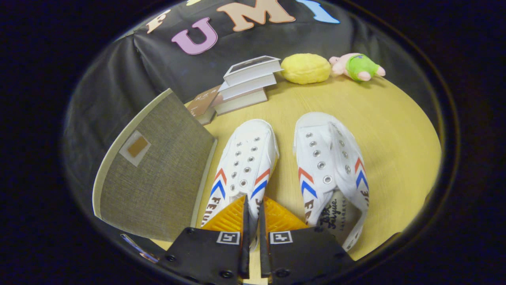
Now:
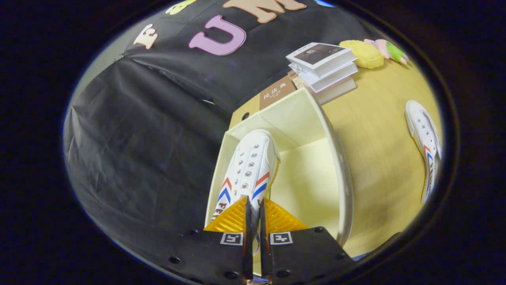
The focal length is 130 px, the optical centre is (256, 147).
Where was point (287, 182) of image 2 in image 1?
hidden
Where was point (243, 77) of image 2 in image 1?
[197, 78]
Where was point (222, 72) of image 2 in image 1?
[183, 69]
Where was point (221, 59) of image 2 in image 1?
[187, 57]
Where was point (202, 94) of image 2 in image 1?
[159, 85]
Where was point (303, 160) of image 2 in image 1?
hidden
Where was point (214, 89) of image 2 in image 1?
[170, 83]
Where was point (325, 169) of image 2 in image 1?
hidden
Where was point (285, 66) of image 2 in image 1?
hidden
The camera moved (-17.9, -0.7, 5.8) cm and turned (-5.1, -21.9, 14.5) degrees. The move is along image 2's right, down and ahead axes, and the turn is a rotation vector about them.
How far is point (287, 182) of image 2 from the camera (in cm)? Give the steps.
Same point in image 1: hidden, so can't triangulate
Estimated depth ≈ 28.4 cm
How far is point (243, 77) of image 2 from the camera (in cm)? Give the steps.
Same point in image 1: (197, 78)
Lens distortion: too large to triangulate
Estimated depth ≈ 76.4 cm
